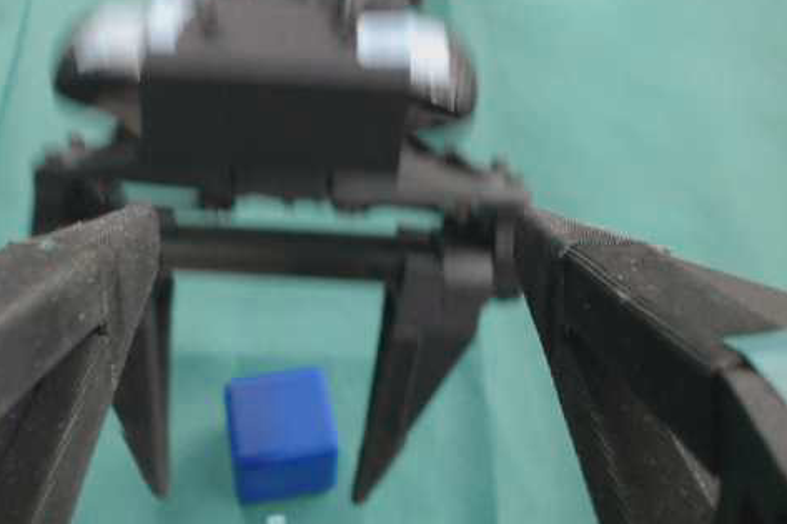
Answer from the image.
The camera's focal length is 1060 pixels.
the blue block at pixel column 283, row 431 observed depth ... 39.0 cm
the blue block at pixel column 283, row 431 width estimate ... 3.8 cm
